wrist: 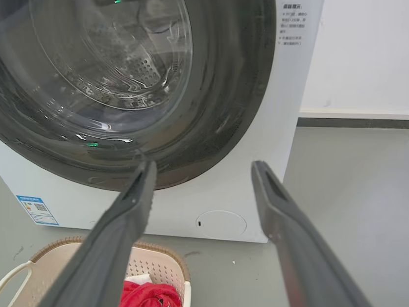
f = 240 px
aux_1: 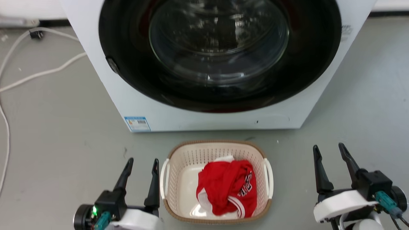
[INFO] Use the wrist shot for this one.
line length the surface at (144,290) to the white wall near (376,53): 100.7 cm
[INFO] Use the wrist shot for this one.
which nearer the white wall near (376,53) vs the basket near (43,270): the basket
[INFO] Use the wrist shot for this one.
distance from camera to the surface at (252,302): 49.4 cm
